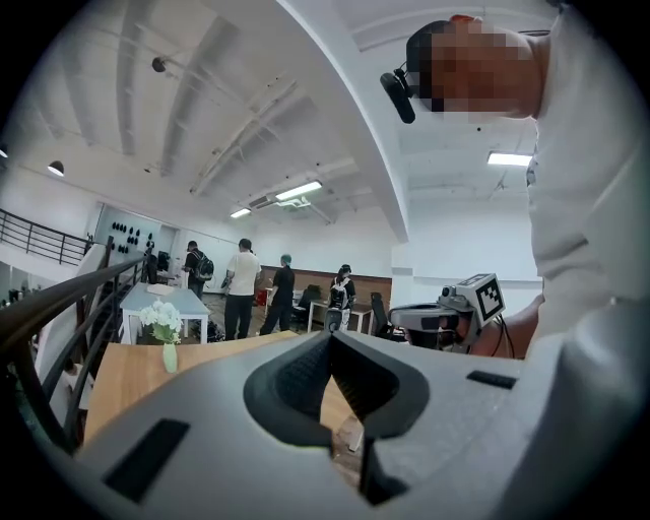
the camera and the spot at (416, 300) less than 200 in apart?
Yes.
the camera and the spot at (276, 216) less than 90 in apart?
No.
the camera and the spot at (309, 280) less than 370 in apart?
Yes.
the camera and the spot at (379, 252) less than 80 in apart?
No.
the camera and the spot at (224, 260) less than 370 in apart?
Yes.
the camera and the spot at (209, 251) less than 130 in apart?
No.
